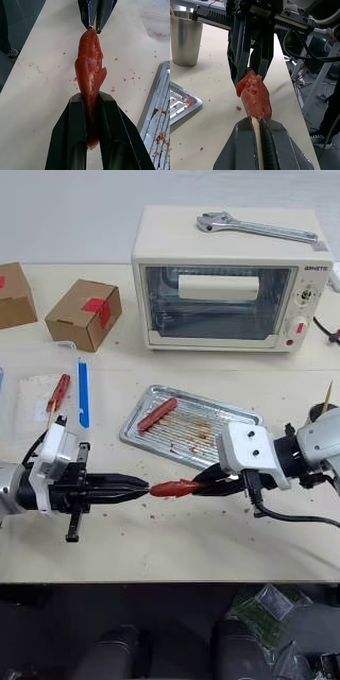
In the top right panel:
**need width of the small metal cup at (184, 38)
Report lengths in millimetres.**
55 millimetres

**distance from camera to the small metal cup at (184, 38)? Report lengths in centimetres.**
34.2 centimetres

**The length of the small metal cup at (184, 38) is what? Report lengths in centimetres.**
10.0 centimetres

